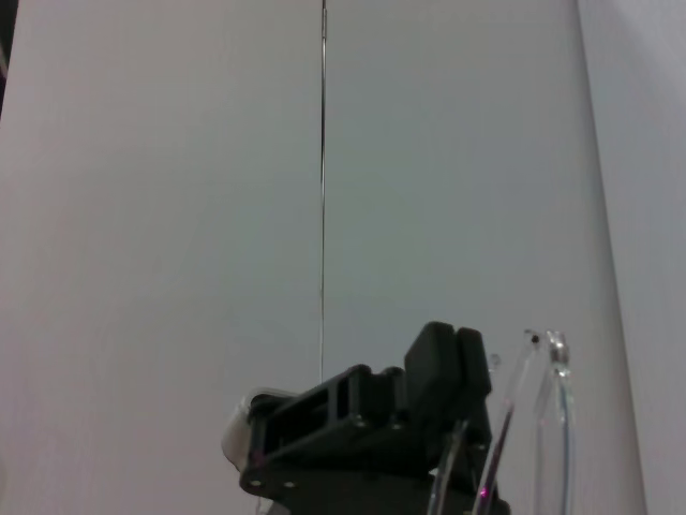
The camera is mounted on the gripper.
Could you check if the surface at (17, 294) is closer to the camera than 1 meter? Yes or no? yes
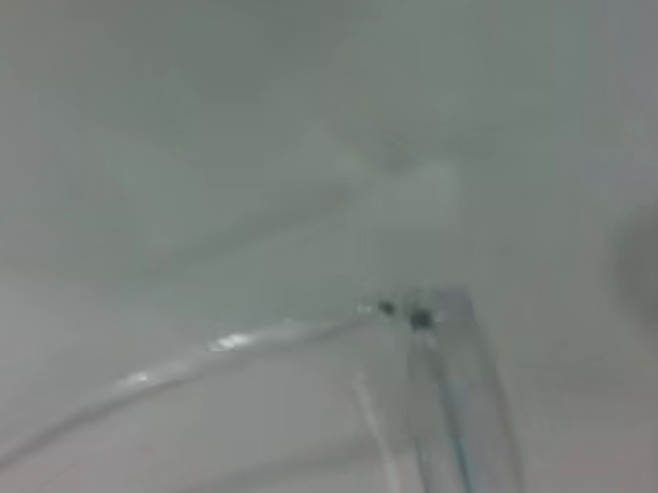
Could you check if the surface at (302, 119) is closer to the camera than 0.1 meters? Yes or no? no
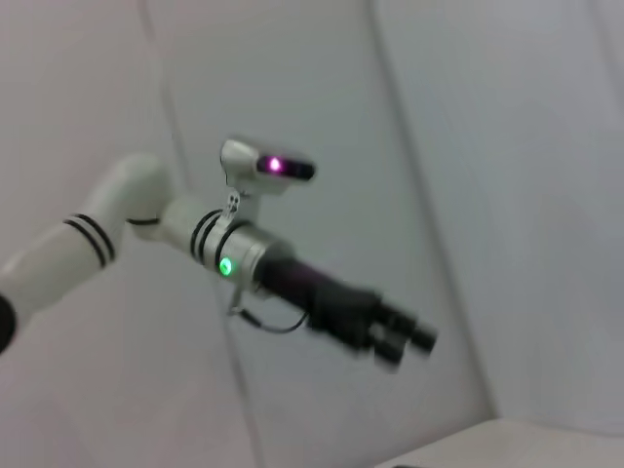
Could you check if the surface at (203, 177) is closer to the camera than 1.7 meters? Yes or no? yes
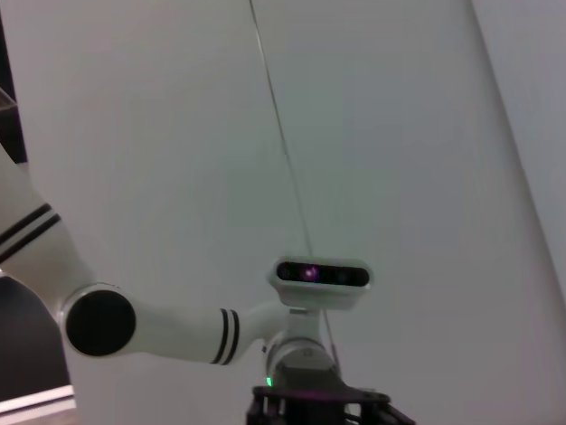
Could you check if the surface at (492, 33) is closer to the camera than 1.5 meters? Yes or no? yes
